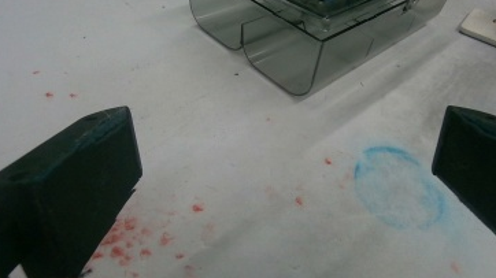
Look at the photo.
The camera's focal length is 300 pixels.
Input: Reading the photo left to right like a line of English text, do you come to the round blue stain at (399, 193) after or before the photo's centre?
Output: after
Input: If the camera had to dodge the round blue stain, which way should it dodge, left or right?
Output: left
